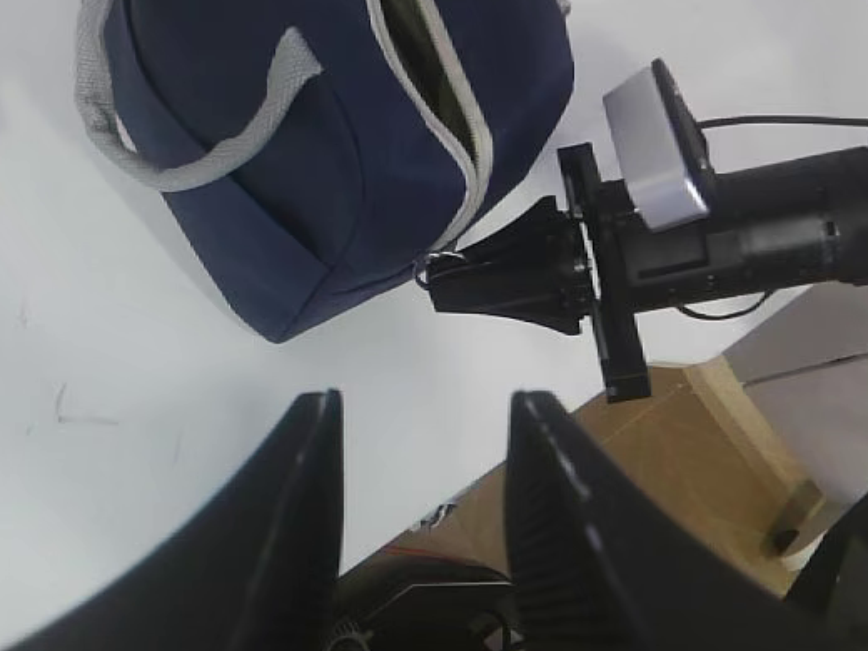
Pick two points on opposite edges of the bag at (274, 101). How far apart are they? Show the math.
Actual size ≈ 21.7 cm
Edge pixels: (77, 101), (566, 101)
Apparent size = 566 − 77 = 489 px
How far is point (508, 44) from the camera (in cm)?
35.2
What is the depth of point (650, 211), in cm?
30.8
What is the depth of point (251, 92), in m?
0.319
